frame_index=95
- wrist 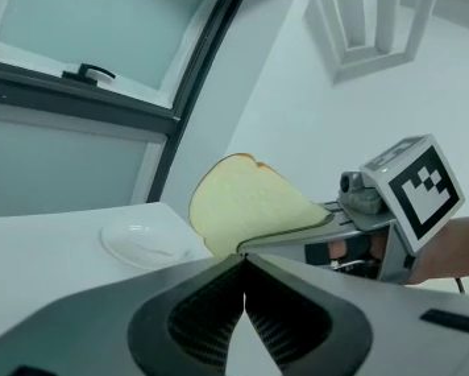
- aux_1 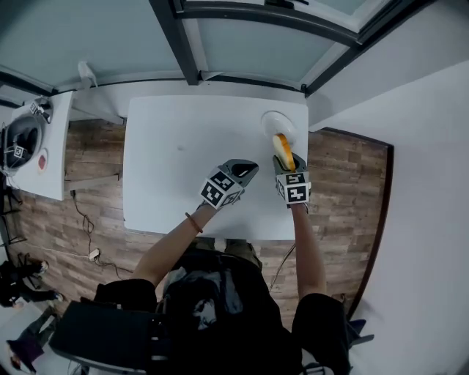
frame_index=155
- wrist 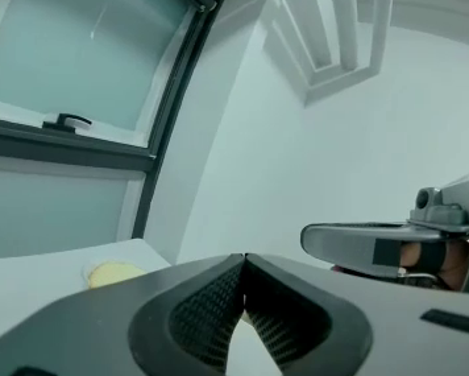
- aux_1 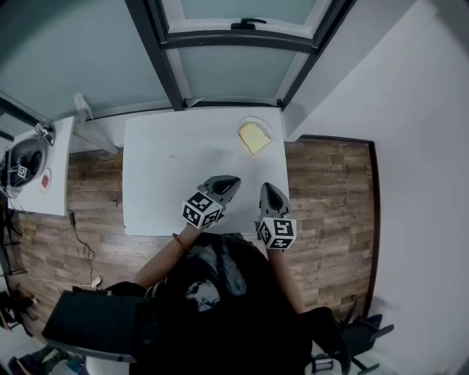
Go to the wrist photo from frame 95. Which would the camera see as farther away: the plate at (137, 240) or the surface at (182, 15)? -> The surface at (182, 15)
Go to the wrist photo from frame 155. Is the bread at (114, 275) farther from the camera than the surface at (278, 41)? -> No
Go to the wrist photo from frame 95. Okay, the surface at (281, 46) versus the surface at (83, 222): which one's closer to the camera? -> The surface at (83, 222)
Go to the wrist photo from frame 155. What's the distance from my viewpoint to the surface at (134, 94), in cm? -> 72.0cm
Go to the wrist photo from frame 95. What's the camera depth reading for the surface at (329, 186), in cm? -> 138.7cm
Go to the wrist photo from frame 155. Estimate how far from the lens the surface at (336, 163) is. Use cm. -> 135.3cm
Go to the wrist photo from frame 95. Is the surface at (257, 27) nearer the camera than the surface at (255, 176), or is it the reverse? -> The surface at (255, 176)
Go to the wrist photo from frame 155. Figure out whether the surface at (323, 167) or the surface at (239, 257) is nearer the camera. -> The surface at (239, 257)
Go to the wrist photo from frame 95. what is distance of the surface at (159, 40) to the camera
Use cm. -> 59.1cm
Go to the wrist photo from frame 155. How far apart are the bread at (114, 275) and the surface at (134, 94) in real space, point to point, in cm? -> 68.3cm
